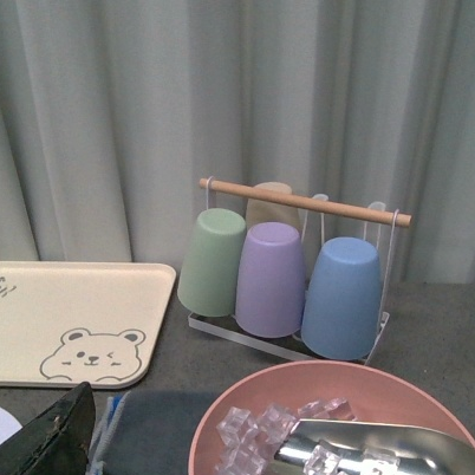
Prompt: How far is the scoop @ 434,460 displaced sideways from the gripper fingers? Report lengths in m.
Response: right 0.121

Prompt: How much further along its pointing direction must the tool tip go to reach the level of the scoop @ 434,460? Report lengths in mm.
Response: 136

